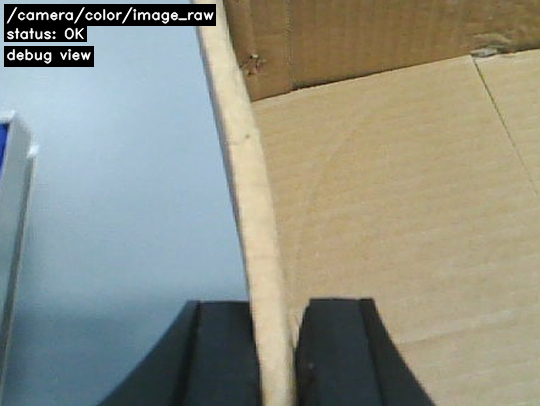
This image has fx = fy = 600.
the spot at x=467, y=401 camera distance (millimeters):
269
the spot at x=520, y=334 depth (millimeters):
282
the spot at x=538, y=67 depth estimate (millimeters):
343
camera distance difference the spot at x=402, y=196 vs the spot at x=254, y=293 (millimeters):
219
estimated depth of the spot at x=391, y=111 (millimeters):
335
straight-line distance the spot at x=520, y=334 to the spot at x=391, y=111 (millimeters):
131
